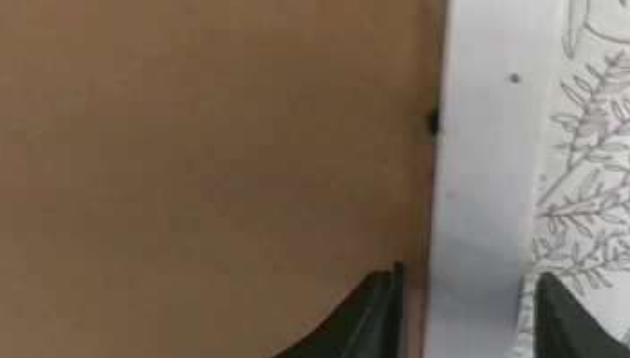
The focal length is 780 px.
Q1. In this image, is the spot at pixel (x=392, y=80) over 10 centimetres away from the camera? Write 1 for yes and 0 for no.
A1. 1

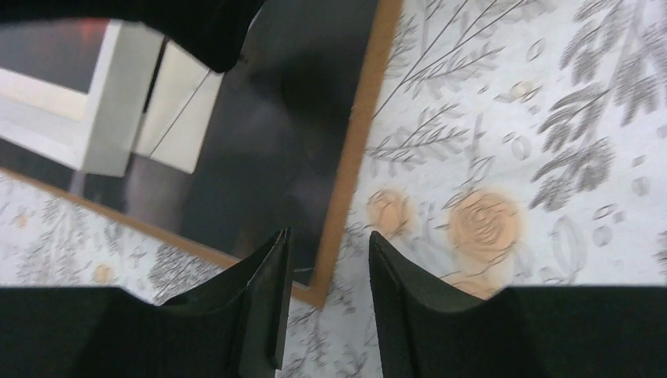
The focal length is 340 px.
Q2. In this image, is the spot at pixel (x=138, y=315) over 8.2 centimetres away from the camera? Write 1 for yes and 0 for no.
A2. 0

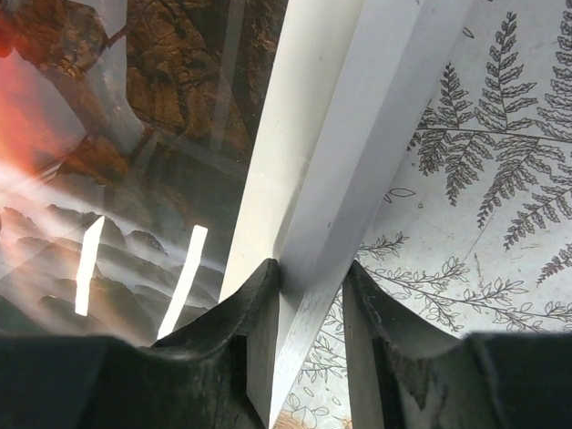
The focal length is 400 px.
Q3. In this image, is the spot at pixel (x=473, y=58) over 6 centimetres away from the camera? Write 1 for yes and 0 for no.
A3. 1

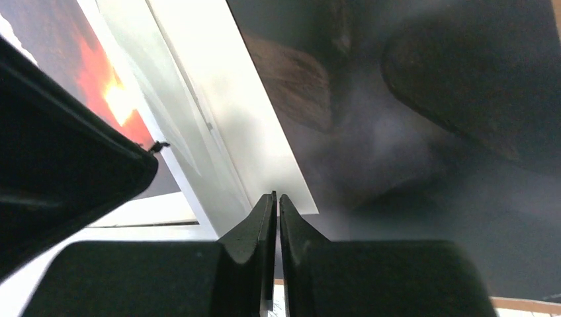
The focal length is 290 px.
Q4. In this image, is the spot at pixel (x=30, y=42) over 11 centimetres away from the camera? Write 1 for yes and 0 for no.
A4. 1

